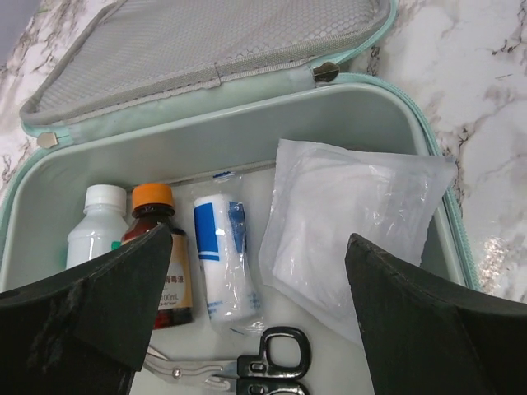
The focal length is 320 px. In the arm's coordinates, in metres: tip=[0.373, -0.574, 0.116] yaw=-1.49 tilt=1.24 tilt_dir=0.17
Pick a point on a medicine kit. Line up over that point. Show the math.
Medicine kit: pixel (174, 94)
Where the gripper would land: (279, 261)
Offset right in the picture ≈ -0.045 m
Offset up in the picture ≈ 0.088 m
Picture right, in the arm's axes = (cos(yaw), sin(yaw)) = (cos(-1.49), sin(-1.49)) = (0.081, -0.997)
Picture up, in the arm's axes = (-sin(yaw), cos(yaw)) = (0.997, 0.081)
Move = offset right * picture right + offset up * picture up = -0.045 * (0.081, -0.997) + 0.088 * (0.997, 0.081) = (0.084, 0.052) m
New position = tip + move = (0.373, -0.574) + (0.084, 0.052) = (0.457, -0.522) m
Length of the move = sqrt(0.084^2 + 0.052^2) = 0.099 m
Lined up already (within 0.02 m)? 0.099 >= 0.02, so no
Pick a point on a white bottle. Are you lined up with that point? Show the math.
White bottle: pixel (95, 236)
Where the gripper would land: (279, 261)
Offset right in the picture ≈ -0.125 m
Offset up in the picture ≈ 0.019 m
Picture right, in the arm's axes = (cos(yaw), sin(yaw)) = (cos(-1.49), sin(-1.49)) = (0.081, -0.997)
Picture up, in the arm's axes = (-sin(yaw), cos(yaw)) = (0.997, 0.081)
Move = offset right * picture right + offset up * picture up = -0.125 * (0.081, -0.997) + 0.019 * (0.997, 0.081) = (0.009, 0.126) m
New position = tip + move = (0.373, -0.574) + (0.009, 0.126) = (0.382, -0.448) m
Length of the move = sqrt(0.009^2 + 0.126^2) = 0.126 m
Lined up (within 0.02 m)? 0.126 >= 0.02, so no
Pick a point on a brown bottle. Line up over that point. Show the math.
Brown bottle: pixel (152, 202)
Where the gripper would land: (279, 261)
Offset right in the picture ≈ -0.088 m
Offset up in the picture ≈ 0.043 m
Picture right, in the arm's axes = (cos(yaw), sin(yaw)) = (cos(-1.49), sin(-1.49)) = (0.081, -0.997)
Picture up, in the arm's axes = (-sin(yaw), cos(yaw)) = (0.997, 0.081)
Move = offset right * picture right + offset up * picture up = -0.088 * (0.081, -0.997) + 0.043 * (0.997, 0.081) = (0.036, 0.091) m
New position = tip + move = (0.373, -0.574) + (0.036, 0.091) = (0.409, -0.483) m
Length of the move = sqrt(0.036^2 + 0.091^2) = 0.098 m
Lined up already (within 0.02 m)? 0.098 >= 0.02, so no
